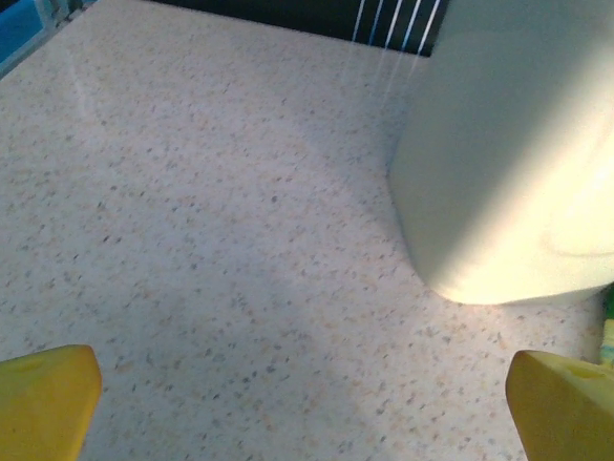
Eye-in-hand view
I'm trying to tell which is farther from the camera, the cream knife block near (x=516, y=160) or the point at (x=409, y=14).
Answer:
Farther: the point at (x=409, y=14)
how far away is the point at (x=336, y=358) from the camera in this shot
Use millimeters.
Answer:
Somewhere near 201 millimeters.
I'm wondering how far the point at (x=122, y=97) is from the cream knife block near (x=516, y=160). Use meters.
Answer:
~0.280 meters
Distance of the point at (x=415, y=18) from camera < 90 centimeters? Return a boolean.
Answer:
true
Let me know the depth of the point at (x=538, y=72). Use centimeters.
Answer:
Its depth is about 14.6 centimeters.
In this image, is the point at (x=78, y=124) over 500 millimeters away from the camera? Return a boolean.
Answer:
false
